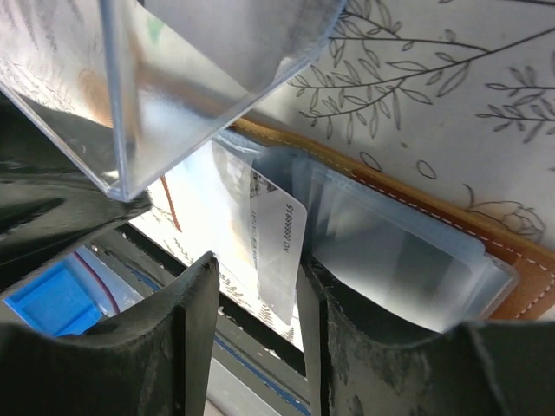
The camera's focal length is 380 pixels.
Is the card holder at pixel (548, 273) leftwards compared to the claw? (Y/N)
N

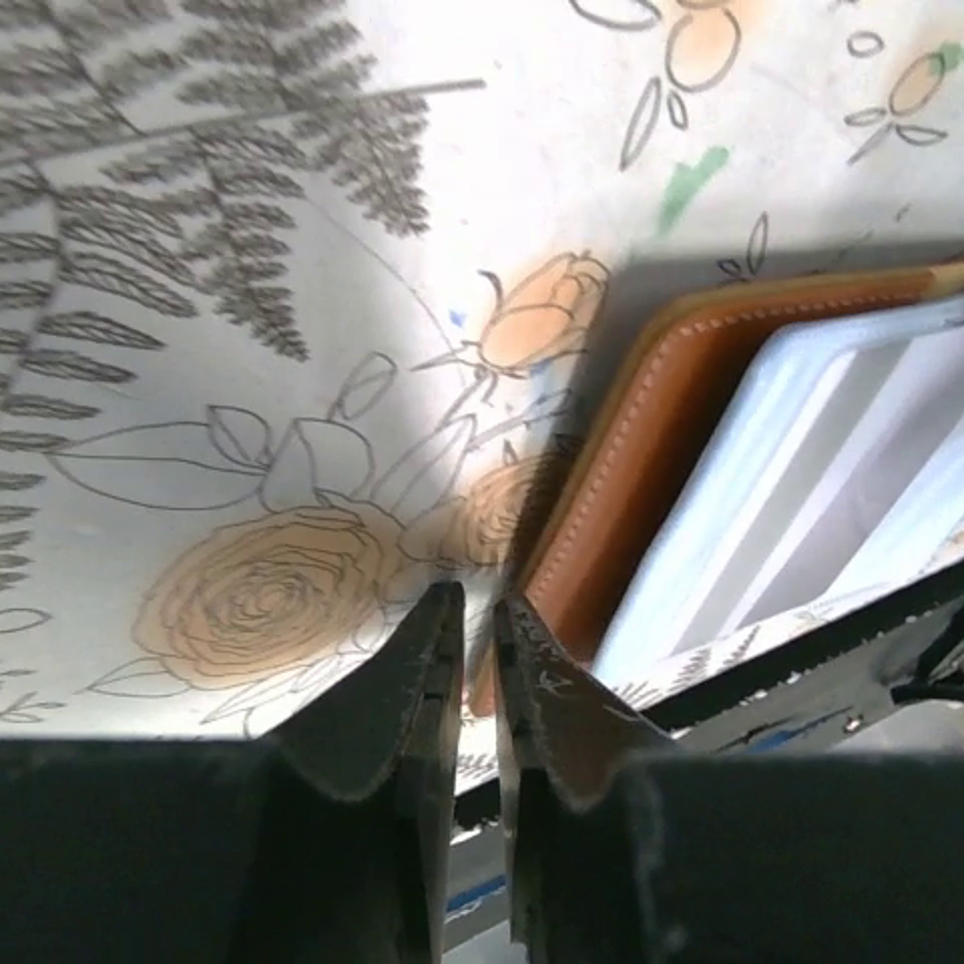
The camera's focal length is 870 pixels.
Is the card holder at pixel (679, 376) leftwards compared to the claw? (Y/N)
N

